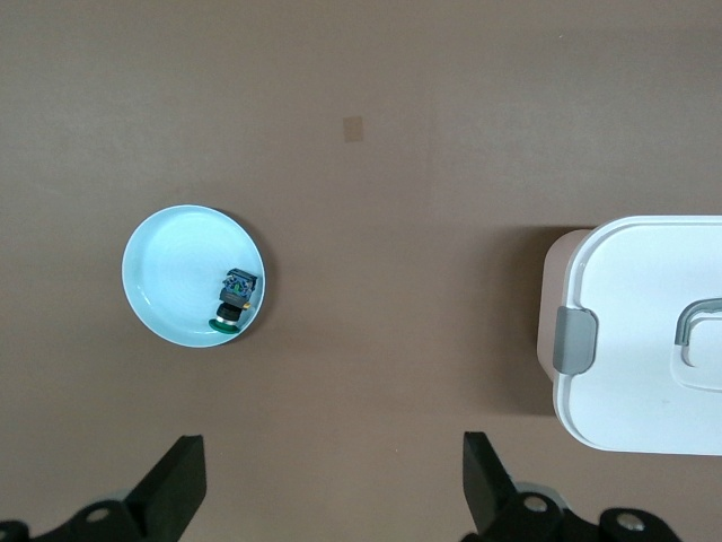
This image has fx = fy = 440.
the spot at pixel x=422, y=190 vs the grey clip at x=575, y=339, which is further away The spot at pixel x=422, y=190
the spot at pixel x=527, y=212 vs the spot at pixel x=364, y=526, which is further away The spot at pixel x=364, y=526
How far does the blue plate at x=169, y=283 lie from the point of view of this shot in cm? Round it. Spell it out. Fifty-eight centimetres
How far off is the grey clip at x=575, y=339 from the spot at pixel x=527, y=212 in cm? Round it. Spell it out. Nineteen centimetres
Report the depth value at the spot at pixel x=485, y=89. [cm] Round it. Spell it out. Fifty-two centimetres
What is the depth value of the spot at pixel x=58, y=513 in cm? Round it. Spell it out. Sixty-five centimetres
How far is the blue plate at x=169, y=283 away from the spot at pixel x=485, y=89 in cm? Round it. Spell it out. Forty-seven centimetres
